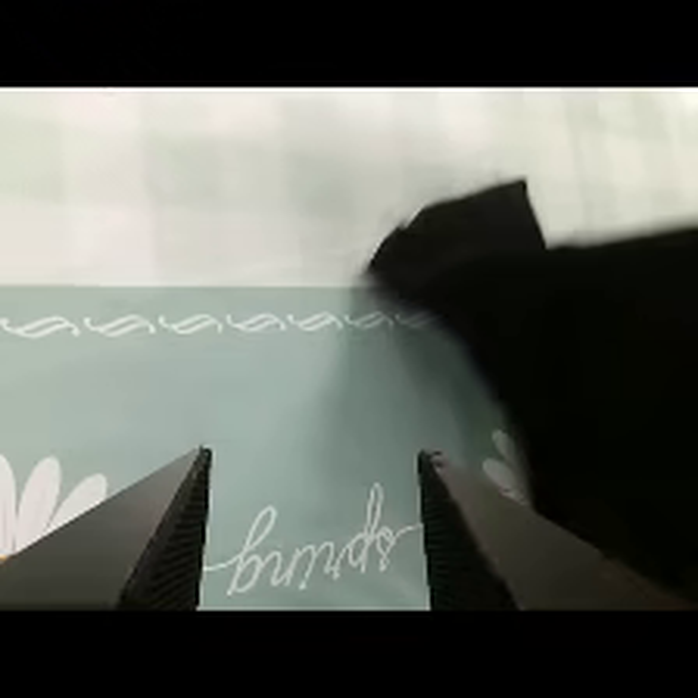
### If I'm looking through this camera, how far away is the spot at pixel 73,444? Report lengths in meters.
0.32 m

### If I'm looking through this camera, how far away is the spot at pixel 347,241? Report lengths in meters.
0.42 m

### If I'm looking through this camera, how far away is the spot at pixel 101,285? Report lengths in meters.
0.34 m

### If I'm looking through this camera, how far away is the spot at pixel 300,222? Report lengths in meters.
0.40 m

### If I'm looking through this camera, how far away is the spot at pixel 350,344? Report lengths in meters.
0.41 m

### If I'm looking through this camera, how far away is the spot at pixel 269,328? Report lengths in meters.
0.38 m

